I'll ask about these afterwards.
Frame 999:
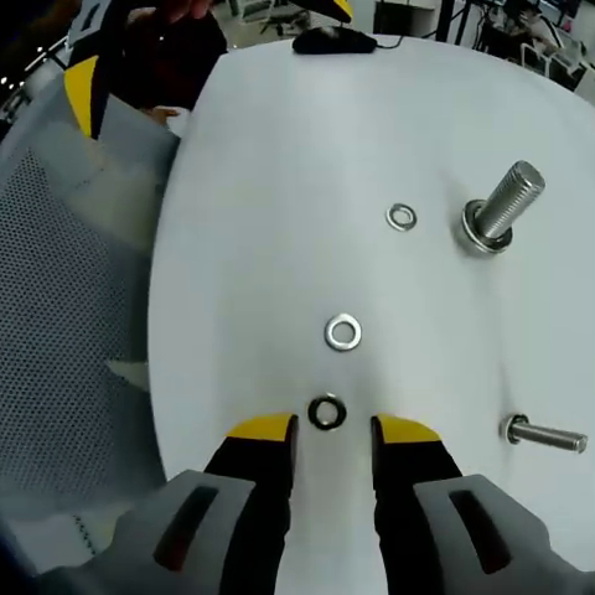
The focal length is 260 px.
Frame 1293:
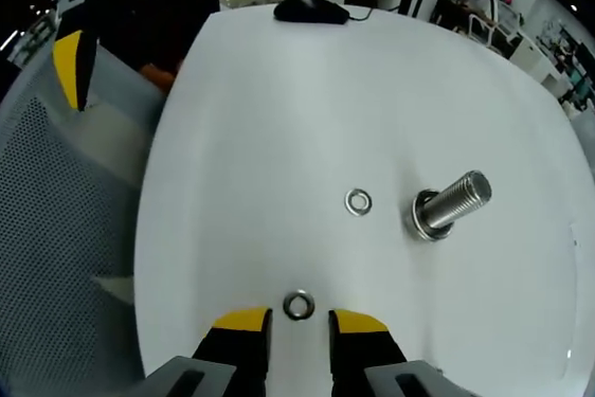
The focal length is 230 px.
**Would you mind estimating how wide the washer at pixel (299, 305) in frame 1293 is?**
Maybe 20mm.

